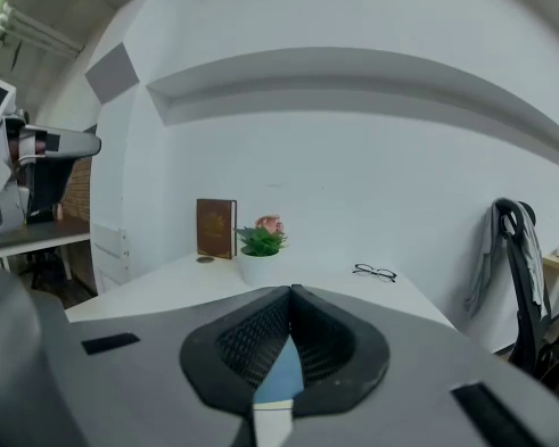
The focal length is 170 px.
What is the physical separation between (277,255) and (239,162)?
38.7 cm

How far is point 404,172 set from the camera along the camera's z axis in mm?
501

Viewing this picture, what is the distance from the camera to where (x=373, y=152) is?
1.688ft

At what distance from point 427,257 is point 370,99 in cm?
63.7

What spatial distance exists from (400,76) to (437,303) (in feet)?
3.012

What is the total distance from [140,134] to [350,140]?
0.854 m

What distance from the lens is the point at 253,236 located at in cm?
45.6

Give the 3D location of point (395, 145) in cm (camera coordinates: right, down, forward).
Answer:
(41.1, -27.0, 49.2)

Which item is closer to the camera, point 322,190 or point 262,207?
point 322,190

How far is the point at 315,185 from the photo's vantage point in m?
0.577

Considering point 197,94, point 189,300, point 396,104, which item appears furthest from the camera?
point 197,94

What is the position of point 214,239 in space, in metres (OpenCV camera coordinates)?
(-0.245, 0.063, 0.638)

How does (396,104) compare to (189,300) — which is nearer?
(189,300)

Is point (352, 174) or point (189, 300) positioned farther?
point (352, 174)

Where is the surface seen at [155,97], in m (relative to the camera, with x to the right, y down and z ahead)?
(-0.588, -0.558, 0.575)

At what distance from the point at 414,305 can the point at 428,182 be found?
1.420ft

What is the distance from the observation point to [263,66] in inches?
18.15

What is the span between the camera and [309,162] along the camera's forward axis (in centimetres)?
56.9

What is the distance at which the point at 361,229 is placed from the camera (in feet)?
1.859

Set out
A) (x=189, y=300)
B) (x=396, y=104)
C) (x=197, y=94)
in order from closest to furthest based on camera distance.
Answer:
1. (x=189, y=300)
2. (x=396, y=104)
3. (x=197, y=94)

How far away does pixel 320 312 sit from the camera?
0.084 m

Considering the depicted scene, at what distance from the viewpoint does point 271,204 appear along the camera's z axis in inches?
24.45

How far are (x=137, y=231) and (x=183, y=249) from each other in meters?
0.220
